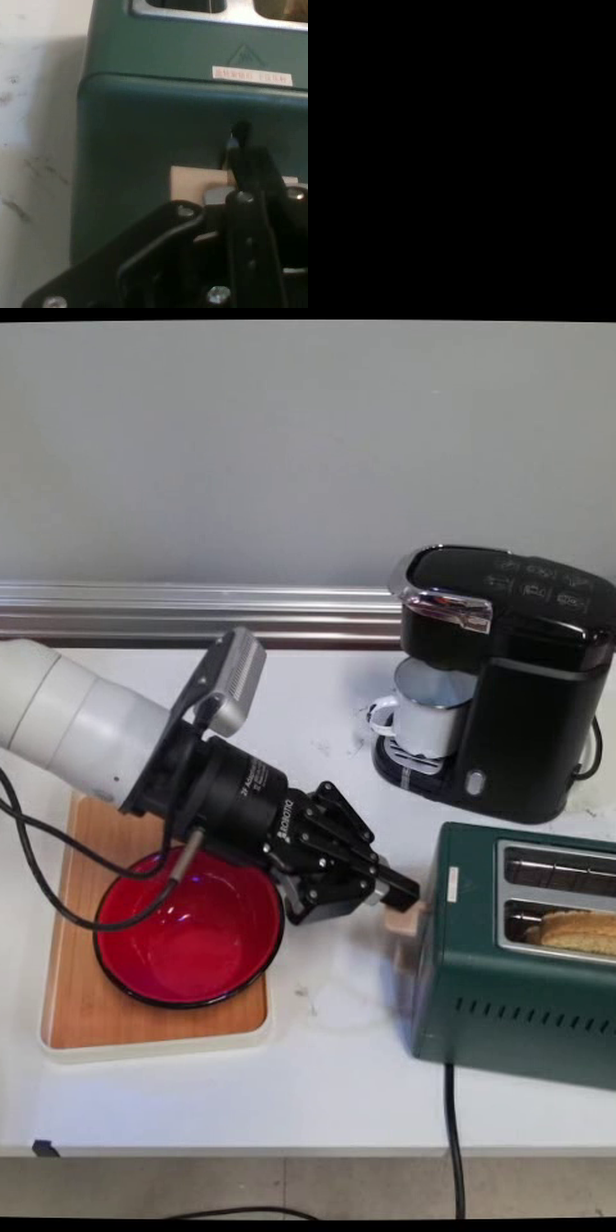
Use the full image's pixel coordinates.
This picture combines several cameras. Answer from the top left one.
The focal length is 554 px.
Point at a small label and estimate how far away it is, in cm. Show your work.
Position in the image: (253, 75)
Edges: (213, 72), (291, 80)
Size in pixels = √((291 − 213)² + (80 − 72)²) = 78 px
Actual size ≈ 2.9 cm
Distance = focal length × actual size / size in pixels = 554 × 2.9 / 78 = 20.6 cm
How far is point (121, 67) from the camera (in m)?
0.201
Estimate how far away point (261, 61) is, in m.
0.212
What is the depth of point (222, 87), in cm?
19.9
